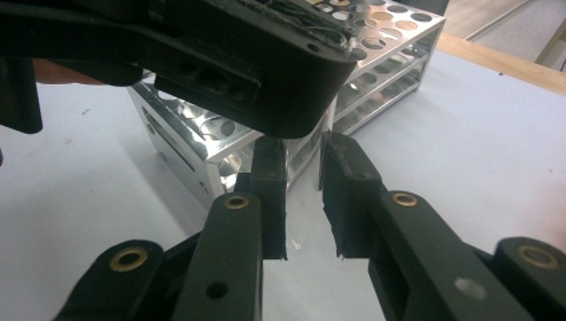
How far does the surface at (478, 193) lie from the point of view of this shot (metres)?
Maybe 0.215 metres.
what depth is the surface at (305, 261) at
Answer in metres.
Estimated at 0.182 metres.
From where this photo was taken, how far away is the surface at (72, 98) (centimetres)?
The depth is 29.6 centimetres.
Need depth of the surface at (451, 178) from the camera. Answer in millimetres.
Depth: 224 millimetres.
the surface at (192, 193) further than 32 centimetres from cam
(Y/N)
N
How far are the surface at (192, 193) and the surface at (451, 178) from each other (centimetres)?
Close to 19.7 centimetres.
